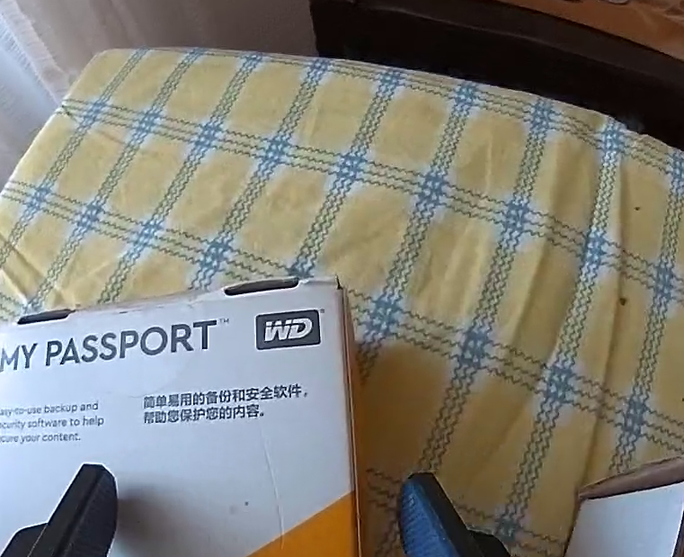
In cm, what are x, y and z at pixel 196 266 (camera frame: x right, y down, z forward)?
(-4.8, -0.4, 18.0)

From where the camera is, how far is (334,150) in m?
0.196

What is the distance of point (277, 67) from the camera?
0.217m

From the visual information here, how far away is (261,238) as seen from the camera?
0.183m

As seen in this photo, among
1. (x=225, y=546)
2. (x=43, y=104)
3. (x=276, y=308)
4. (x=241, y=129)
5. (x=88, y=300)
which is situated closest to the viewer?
(x=225, y=546)

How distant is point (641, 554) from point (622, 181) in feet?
0.430

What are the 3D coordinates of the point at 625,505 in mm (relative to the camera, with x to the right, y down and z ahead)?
(68, 50, 110)

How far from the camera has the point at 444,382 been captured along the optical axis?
15.8cm

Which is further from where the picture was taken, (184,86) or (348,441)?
(184,86)

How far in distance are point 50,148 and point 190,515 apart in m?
0.178

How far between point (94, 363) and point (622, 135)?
0.636 feet

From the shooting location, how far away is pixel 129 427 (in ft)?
0.389

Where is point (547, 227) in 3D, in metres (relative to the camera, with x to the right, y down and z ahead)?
(0.068, -0.018, 0.174)

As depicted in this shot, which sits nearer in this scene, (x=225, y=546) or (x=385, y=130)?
(x=225, y=546)

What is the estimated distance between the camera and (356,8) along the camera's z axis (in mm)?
497

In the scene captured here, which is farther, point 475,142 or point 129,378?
point 475,142

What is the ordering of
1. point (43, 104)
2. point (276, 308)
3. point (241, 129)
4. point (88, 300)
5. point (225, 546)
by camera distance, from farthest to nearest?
point (43, 104), point (241, 129), point (88, 300), point (276, 308), point (225, 546)

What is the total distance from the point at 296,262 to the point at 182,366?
63 mm

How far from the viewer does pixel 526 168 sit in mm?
185

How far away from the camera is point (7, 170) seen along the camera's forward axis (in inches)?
13.76

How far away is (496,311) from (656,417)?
0.205 feet

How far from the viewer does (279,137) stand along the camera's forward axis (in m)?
0.202
